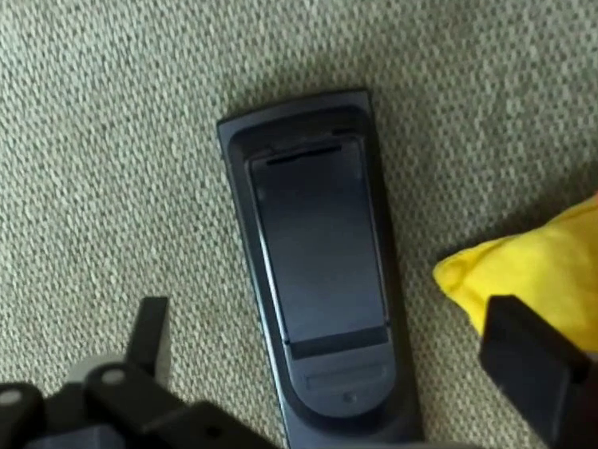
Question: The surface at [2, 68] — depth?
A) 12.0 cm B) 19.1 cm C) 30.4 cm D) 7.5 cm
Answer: B

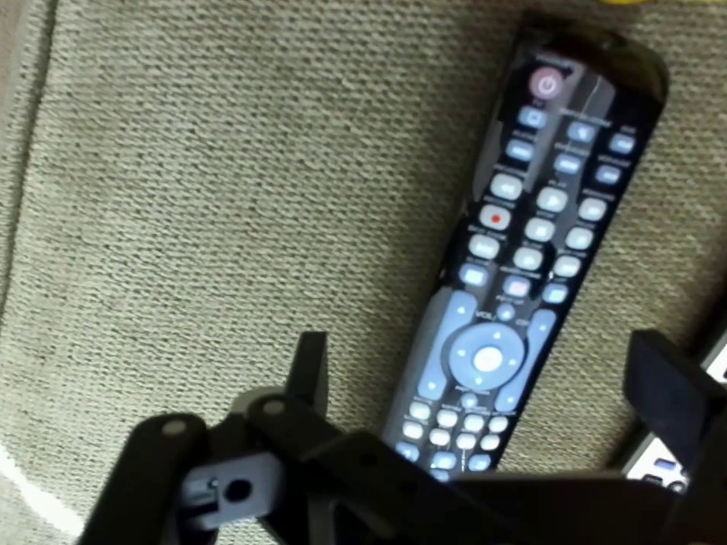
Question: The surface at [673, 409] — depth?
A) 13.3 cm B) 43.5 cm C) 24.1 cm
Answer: A

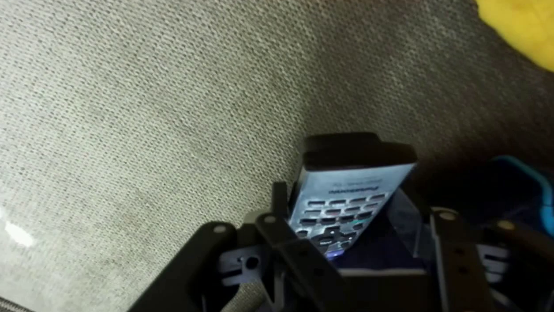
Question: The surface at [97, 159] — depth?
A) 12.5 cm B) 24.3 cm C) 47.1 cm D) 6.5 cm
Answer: B

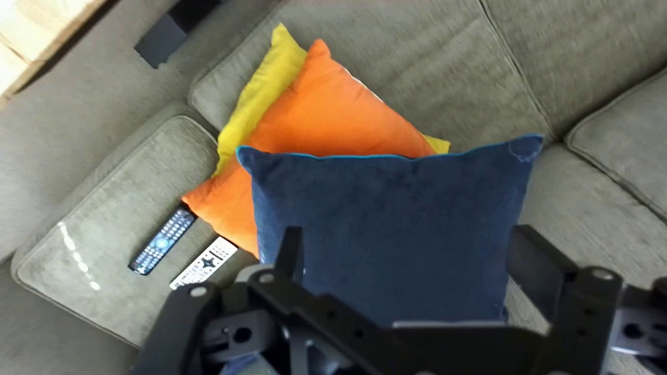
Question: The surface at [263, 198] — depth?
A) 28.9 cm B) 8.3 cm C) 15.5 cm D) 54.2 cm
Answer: D

